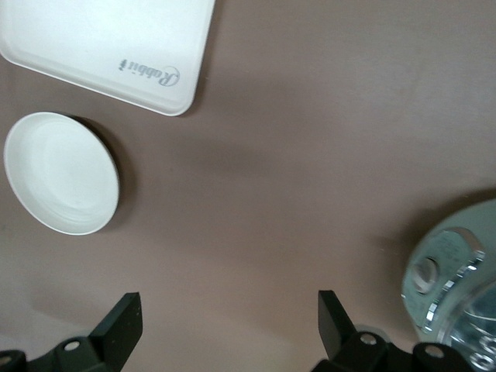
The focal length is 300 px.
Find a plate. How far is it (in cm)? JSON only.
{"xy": [62, 172], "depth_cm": 48.6}
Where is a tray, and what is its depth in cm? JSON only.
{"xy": [108, 46], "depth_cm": 40.5}
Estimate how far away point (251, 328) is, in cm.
51.3
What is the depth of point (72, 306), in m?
0.59
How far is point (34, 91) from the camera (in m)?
0.45
